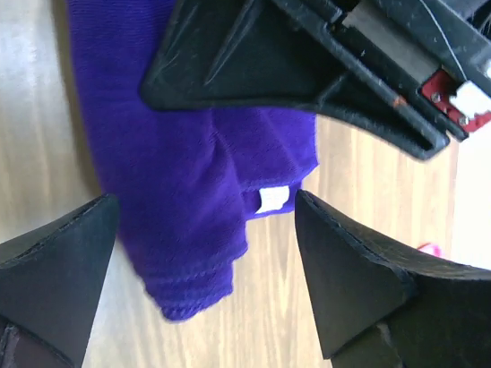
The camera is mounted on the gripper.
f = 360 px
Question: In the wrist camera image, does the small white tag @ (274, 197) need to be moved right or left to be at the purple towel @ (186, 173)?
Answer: left

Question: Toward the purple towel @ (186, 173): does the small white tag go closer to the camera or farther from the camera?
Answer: closer

